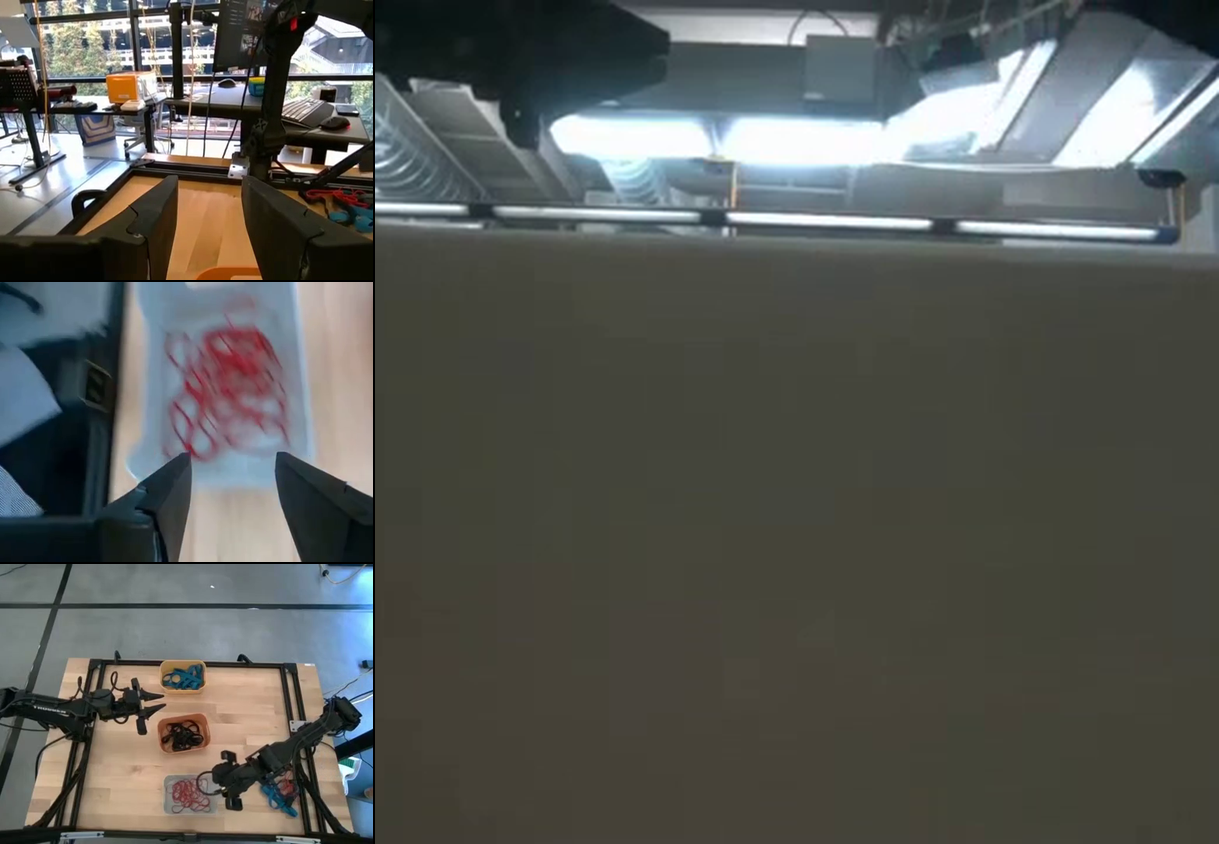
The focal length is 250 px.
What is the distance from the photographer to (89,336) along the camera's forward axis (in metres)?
0.29

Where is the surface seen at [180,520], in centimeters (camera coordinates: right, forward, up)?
(-0.2, 8.2, -3.2)

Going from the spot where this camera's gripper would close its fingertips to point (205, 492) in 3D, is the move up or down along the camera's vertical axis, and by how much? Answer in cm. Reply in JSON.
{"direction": "down", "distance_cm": 5.4}

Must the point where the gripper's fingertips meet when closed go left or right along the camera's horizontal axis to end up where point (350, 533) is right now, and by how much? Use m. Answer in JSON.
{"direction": "right", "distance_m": 0.018}

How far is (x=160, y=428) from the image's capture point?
10.47 inches

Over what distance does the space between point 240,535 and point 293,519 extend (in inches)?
6.74

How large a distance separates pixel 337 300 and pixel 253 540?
262 millimetres

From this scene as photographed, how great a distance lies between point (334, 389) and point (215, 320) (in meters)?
0.15

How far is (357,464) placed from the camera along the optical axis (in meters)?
0.22

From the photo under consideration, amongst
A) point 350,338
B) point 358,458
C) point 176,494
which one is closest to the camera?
point 176,494

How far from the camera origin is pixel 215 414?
26.5cm

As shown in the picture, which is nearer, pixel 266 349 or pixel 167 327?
pixel 266 349

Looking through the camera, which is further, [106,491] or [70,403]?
[106,491]

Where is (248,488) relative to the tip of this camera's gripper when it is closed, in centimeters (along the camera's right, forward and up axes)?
(4.1, 13.9, -4.7)

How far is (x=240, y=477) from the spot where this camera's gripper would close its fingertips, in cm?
14.9

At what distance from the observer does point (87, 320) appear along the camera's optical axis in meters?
0.35

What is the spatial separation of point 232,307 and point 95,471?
0.23 m

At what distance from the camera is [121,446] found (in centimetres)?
29.3

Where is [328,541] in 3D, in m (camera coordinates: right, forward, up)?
(0.039, 0.065, -0.033)

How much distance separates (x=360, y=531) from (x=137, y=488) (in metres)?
0.06

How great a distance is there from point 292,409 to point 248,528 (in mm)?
125

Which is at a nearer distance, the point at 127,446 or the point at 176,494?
the point at 176,494

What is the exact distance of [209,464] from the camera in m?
0.26

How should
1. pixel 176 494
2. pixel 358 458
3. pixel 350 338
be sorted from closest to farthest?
1. pixel 176 494
2. pixel 358 458
3. pixel 350 338

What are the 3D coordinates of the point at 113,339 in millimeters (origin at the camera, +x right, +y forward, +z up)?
(-88, 317, 100)

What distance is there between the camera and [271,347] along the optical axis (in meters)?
0.26

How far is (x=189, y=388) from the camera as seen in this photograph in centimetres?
27.7
